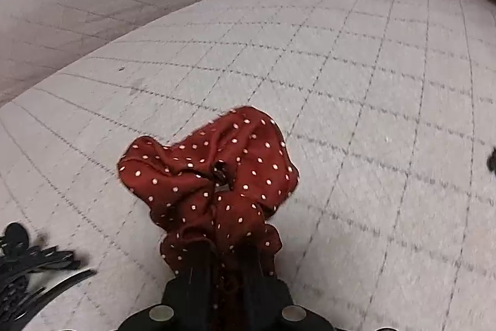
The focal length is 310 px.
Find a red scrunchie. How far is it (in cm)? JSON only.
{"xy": [213, 186], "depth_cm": 12.5}
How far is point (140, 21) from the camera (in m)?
0.379
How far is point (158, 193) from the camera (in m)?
0.122
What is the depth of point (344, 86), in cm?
17.8
